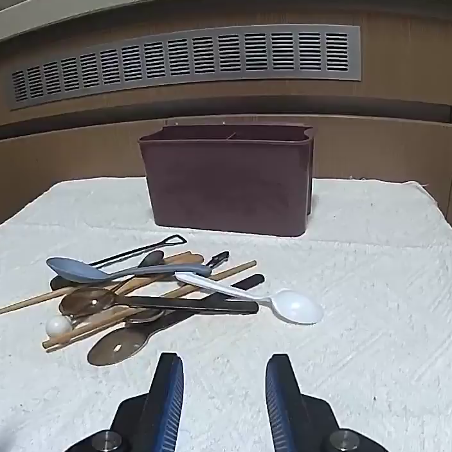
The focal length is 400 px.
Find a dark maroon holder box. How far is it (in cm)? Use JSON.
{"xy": [228, 186], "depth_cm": 40.7}
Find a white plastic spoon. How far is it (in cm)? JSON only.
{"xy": [295, 308], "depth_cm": 30.8}
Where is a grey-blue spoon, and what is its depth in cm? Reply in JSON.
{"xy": [72, 269], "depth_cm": 35.5}
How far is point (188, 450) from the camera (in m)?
0.211
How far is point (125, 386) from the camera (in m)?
0.256
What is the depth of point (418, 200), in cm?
47.8
